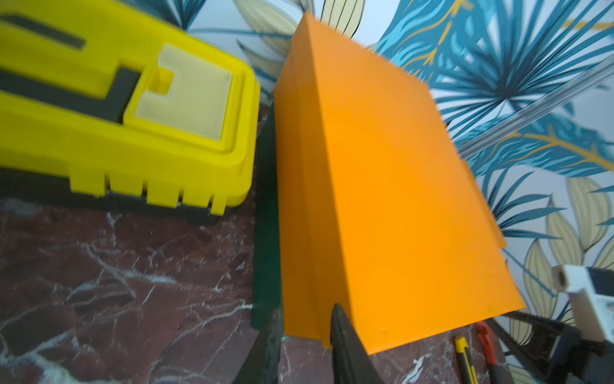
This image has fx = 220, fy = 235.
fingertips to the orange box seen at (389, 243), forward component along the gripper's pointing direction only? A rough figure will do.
0.08 meters
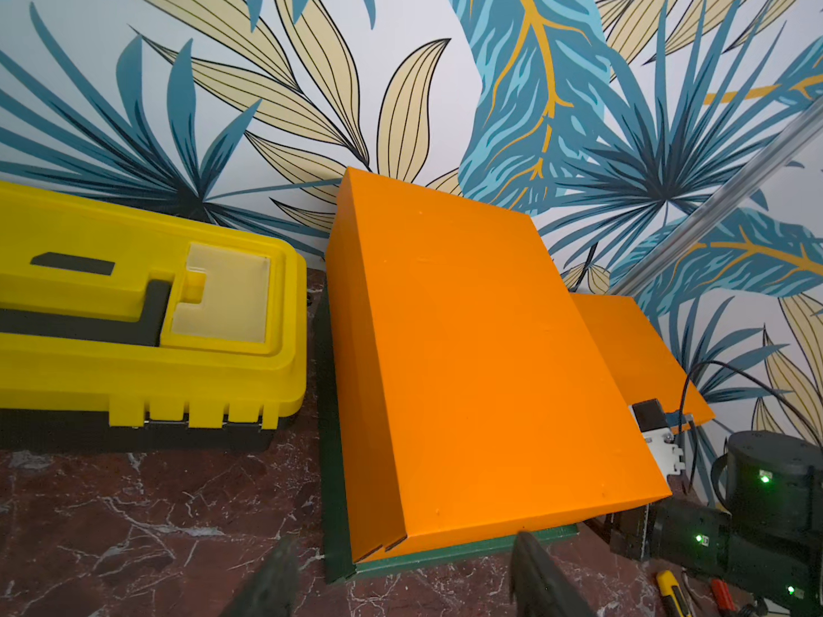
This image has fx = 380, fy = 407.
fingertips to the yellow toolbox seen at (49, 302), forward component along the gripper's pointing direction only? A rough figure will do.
0.20 meters
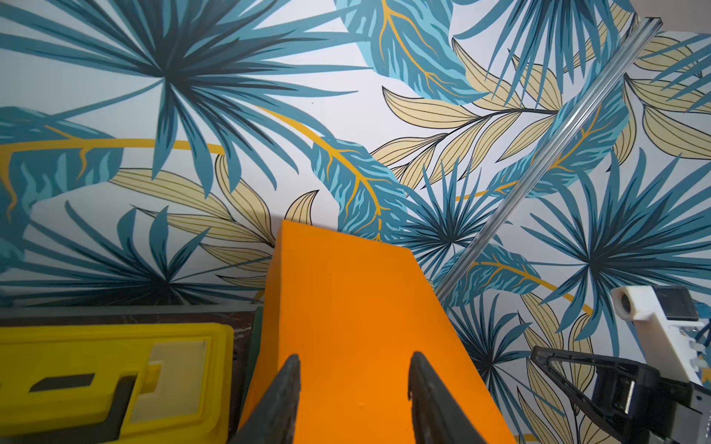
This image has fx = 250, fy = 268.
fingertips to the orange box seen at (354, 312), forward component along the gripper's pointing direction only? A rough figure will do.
0.16 meters
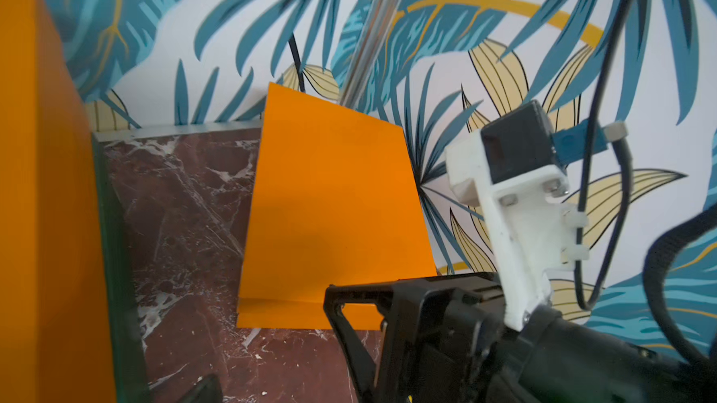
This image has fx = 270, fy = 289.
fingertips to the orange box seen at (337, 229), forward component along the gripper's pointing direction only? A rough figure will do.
0.25 meters
